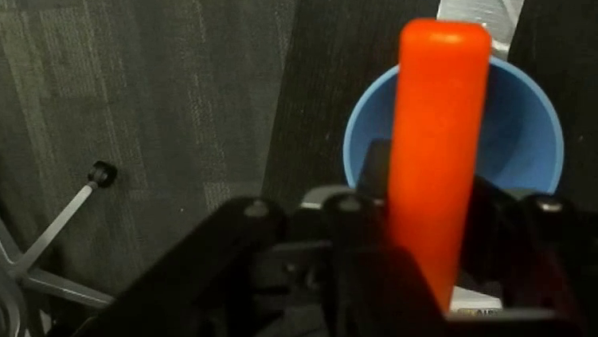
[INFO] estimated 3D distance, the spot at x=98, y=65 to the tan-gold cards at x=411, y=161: no tan-gold cards in view
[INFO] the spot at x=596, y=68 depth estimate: 31.2 centimetres
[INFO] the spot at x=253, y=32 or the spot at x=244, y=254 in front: the spot at x=244, y=254
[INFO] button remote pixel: no button remote visible
